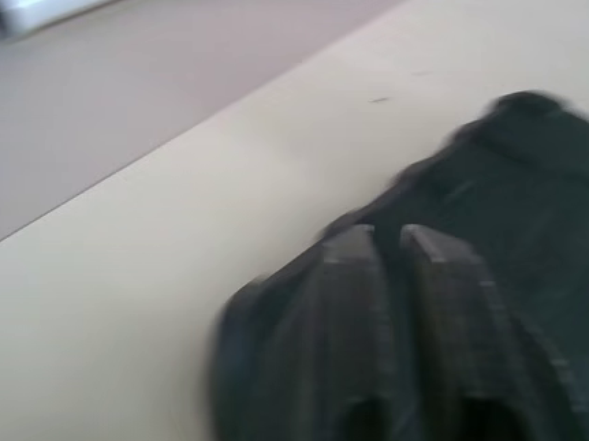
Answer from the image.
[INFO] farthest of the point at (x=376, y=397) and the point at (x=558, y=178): The point at (x=558, y=178).
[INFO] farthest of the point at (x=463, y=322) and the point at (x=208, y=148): The point at (x=208, y=148).
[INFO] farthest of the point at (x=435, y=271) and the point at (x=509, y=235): The point at (x=509, y=235).
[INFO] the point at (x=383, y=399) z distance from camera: 6.0 cm.
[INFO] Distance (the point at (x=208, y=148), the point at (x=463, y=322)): 19.8 cm.
